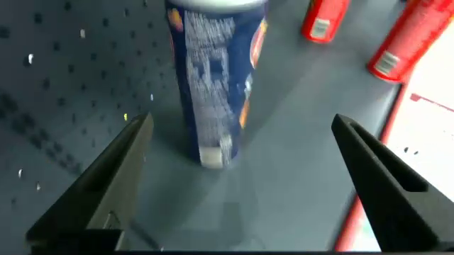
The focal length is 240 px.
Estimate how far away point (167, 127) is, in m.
0.33
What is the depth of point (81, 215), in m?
0.07
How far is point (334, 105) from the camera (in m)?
0.37
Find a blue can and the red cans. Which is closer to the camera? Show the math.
Blue can: pixel (212, 84), depth ≈ 18.1 cm
Red cans: pixel (323, 17), depth ≈ 41.2 cm
Comparison: 18.1 < 41.2
Answer: blue can
